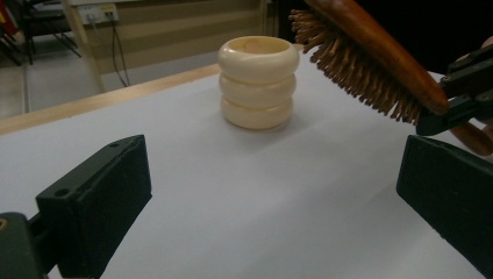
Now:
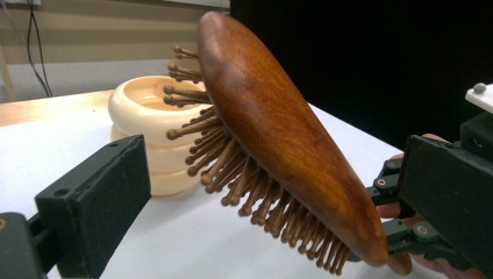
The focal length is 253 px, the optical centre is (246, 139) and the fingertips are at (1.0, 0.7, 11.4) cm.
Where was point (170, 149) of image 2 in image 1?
[267, 86]
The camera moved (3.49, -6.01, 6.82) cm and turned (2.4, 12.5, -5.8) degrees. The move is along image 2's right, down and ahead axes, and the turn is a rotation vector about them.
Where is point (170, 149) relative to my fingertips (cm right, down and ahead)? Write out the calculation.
Same point in image 1: (267, 86)
Lens distortion: small
Corrected for the turn = (267, 86) rotated by (-2.4, -12.5, 5.8) degrees = (216, 96)
Shift in y = 96 - 149 = -53 px
Pixels from centre = 96 - 139 = -43 px
Depth = (focal length × move down - pixels from centre × move ahead) / shift = (253 × (-6.01) - (-43) × 6.82) / (-53) = (-1520.53 - (-293.26)) / (-53) = -1227.27 / (-53) = 23.2 cm
Right of the camera = (x - centre x) × depth / focal length = (170 - 246) × 23.2 / 253 = -7.0 cm
Down from the camera = (y - centre y) × depth / focal length = (149 - 139) × 23.2 / 253 = 0.9 cm
From the fingertips = (right, down, depth) - fingertips = (-7.0, 0.9, 23.2) - (1.0, 0.7, 11.4) = (-8.0, 0.2, 11.8) cm
Would the fingertips close on that exact spot? no
